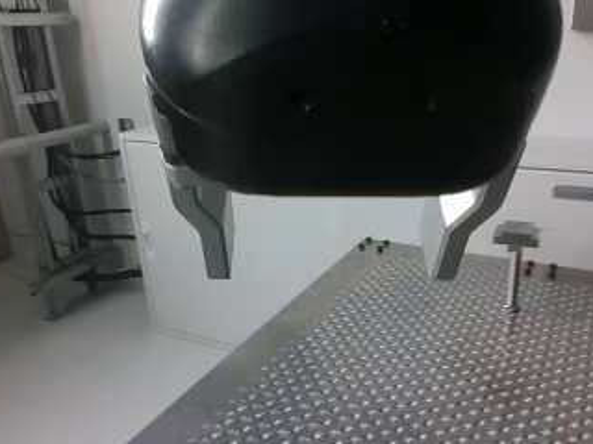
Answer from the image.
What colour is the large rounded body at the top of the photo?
Black
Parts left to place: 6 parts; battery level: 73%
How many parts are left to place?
6 parts
I need to know: is the spot at pixel (x=43, y=370) nearer the camera than the spot located at (x=516, y=232) is? Reply YES or NO.
NO
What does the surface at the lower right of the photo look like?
It is a grey metal plate covered in a regular grid of small holes.
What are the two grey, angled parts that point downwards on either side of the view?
Gripper fingers
The spot located at (x=516, y=232) from the spot at pixel (x=97, y=404), distance? Tell me briefly.
They're about 4.6 ft apart.
